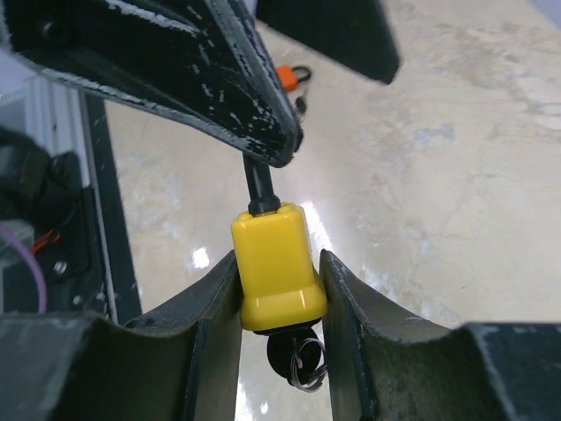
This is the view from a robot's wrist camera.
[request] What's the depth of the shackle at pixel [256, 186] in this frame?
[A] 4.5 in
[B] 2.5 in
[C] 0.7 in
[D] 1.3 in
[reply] [A]
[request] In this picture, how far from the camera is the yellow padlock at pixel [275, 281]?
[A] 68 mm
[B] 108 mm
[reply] [B]
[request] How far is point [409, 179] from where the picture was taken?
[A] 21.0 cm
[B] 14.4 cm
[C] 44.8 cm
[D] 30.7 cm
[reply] [C]
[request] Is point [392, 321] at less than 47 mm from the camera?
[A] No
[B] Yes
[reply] [A]
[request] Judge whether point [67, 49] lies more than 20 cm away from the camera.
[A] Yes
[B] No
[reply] [B]
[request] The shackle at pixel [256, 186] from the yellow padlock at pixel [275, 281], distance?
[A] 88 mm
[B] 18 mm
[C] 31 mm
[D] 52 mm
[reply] [C]
